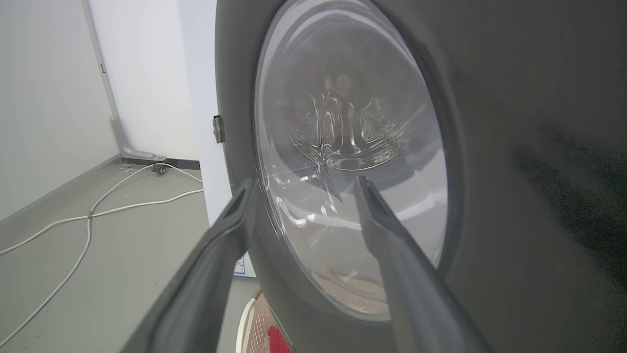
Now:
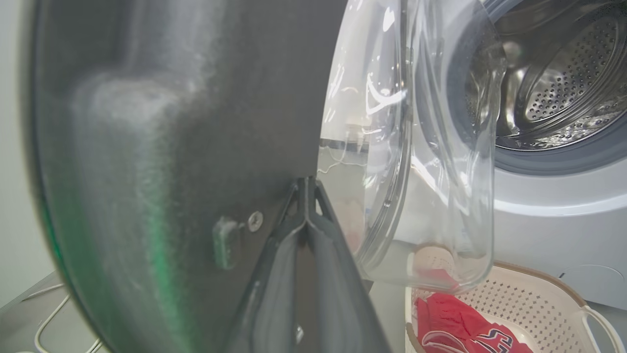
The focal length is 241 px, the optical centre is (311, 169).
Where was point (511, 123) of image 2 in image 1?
[353, 145]
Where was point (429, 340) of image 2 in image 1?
out of view
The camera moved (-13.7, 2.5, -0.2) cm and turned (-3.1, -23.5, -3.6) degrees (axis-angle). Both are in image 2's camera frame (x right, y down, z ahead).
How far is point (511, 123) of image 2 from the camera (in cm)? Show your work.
Same point in image 1: (353, 145)
Lens distortion: too large to triangulate
Depth ≈ 72.6 cm
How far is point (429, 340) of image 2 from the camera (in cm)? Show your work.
Same point in image 1: out of view, so can't triangulate
Depth ≈ 42.1 cm
